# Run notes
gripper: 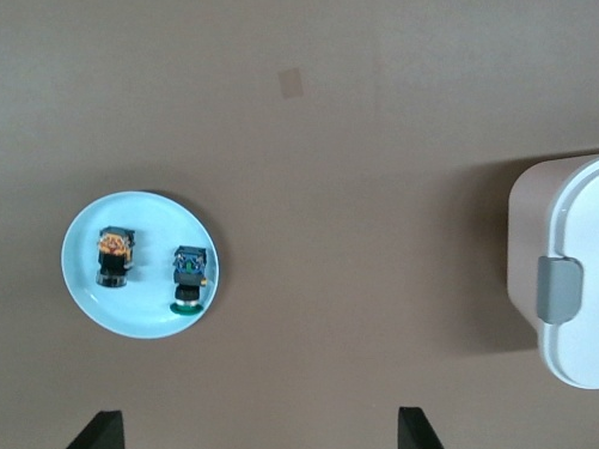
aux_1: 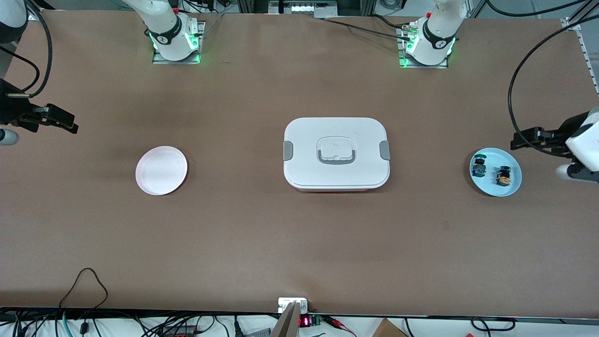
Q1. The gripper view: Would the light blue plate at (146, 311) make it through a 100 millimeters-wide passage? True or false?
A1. false

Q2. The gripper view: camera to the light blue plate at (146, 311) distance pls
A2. around 577 millimeters

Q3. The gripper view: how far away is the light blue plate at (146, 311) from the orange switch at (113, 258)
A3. around 87 millimeters

